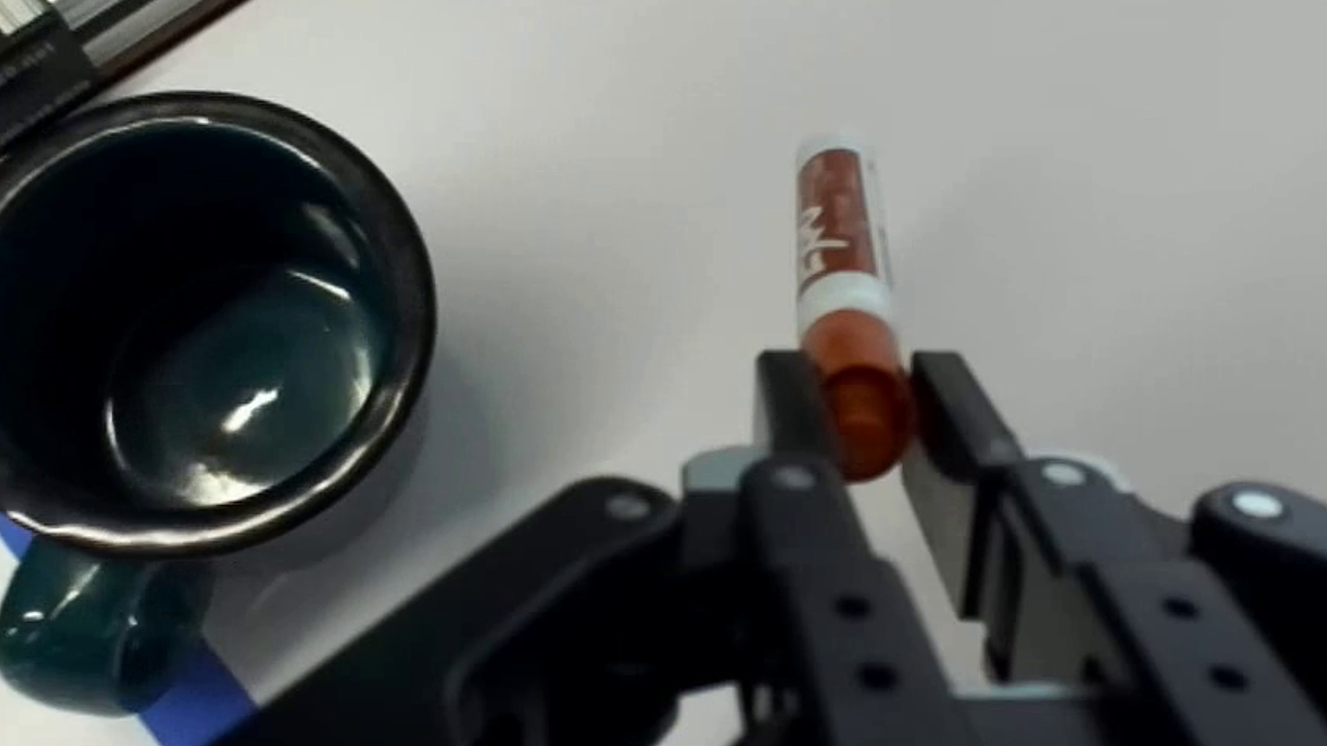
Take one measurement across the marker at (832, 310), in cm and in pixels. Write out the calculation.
True span: about 1.4 cm
Edge pixels: (797, 316), (890, 301)
Apparent span = sqrt((890 - 797)^2 + (316 - 301)^2) = 94 px
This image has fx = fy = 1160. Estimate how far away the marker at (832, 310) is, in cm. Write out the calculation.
Distance from the camera = focal length * true span / apparent span = 1160 * 1.4 / 94 = 17.3 cm
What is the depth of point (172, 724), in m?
0.296
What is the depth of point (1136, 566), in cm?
10.4
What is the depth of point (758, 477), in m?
0.128
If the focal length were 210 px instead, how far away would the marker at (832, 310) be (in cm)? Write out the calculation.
Distance from the camera = focal length * true span / apparent span = 210 * 1.4 / 94 = 3.1 cm
